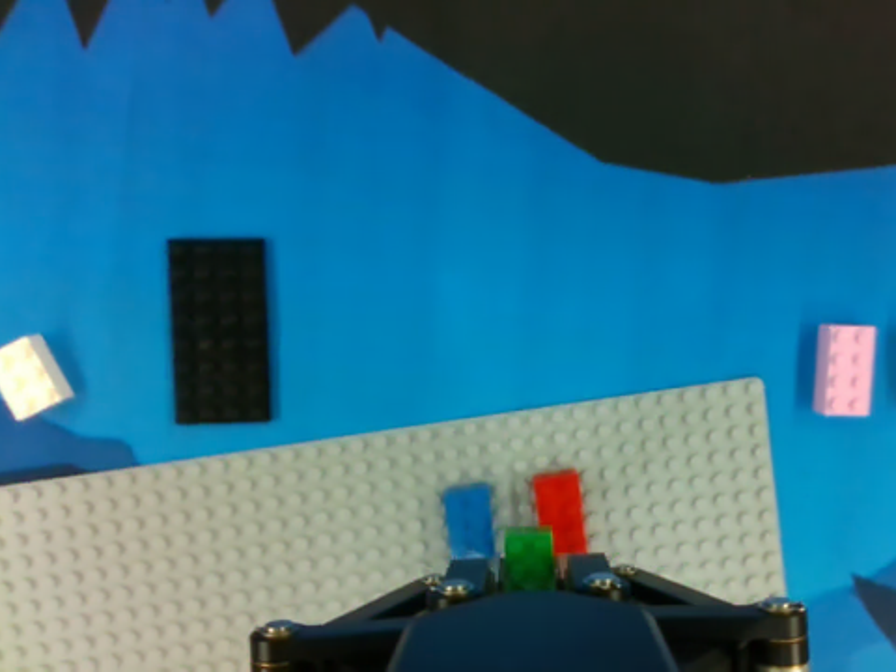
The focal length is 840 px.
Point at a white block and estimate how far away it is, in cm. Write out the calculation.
Location: (21, 364)
Opposite edges: (9, 344), (45, 408)
Apparent span = √((45 - 9)² + (408 - 344)²) = 73 px
Physical span ≈ 2.4 cm
Distance from the camera = focal length · physical span / apparent span = 840 · 2.4 / 73 = 27.6 cm
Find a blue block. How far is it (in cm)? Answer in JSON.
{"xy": [465, 497], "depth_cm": 29.6}
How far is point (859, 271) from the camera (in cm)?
30.8
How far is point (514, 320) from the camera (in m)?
0.302
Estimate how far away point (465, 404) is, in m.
0.303
